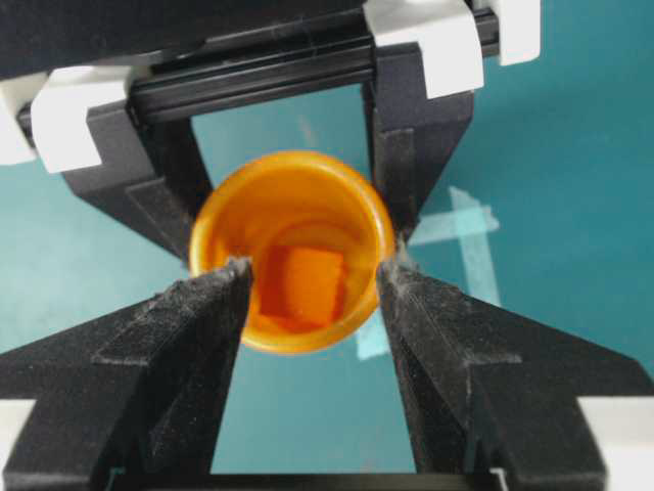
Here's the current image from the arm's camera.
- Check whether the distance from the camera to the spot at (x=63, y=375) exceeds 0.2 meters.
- no
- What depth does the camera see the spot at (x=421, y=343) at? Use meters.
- around 0.121 meters
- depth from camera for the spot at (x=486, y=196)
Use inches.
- around 12.2 inches
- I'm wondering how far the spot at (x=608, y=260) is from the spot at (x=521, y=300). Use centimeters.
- around 4.2 centimeters
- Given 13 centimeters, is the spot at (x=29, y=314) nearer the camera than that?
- no
